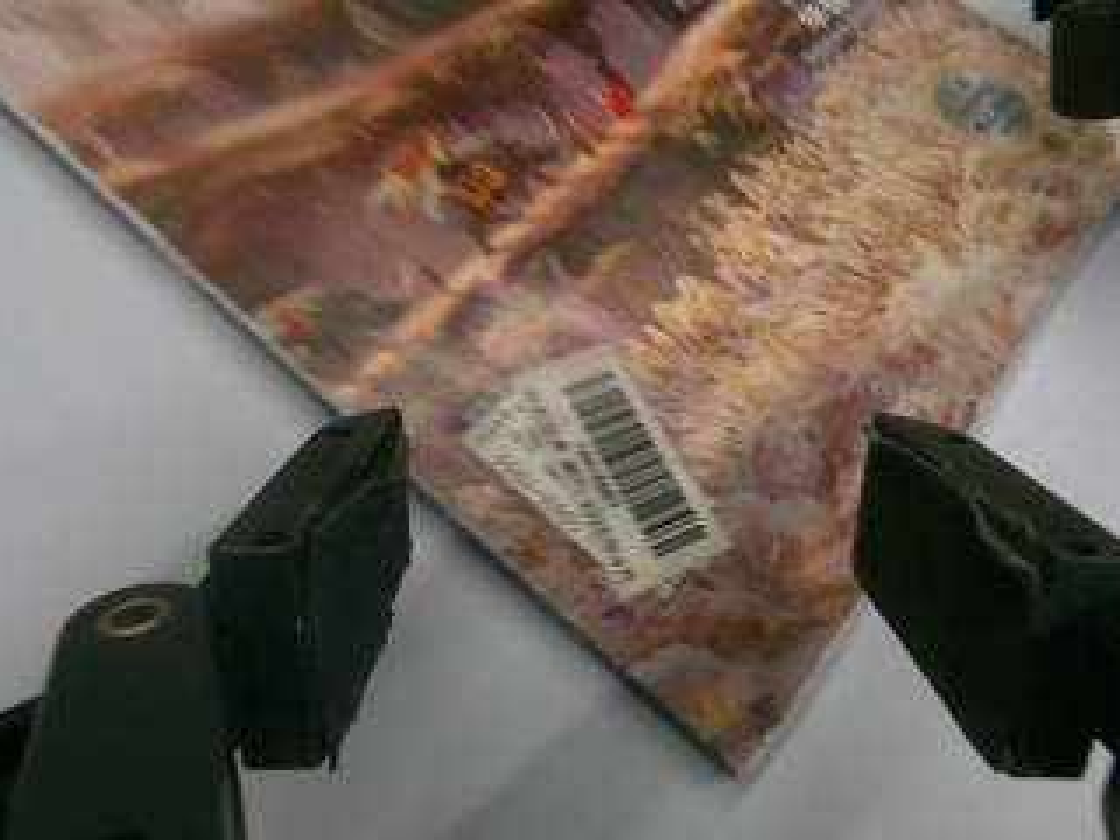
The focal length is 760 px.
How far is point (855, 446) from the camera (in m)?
0.136
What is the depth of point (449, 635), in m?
0.112
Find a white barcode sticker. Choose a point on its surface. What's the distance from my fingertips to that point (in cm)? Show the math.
Where the fingertips would meet: at (625, 471), depth ≈ 11.4 cm
White barcode sticker: at (568, 435), depth ≈ 13.1 cm
Ahead = object depth - fingertip depth = 13.1 - 11.4 = 1.7 cm
Right of the fingertips ≈ -0.8 cm
Down from the fingertips ≈ -0.5 cm
Distance = √(ahead² + right² + down²) = √(1.7² + (-0.8)² + (-0.5)²) = 1.9 cm
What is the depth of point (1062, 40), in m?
0.158
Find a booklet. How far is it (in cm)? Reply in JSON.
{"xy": [649, 236], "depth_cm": 15.1}
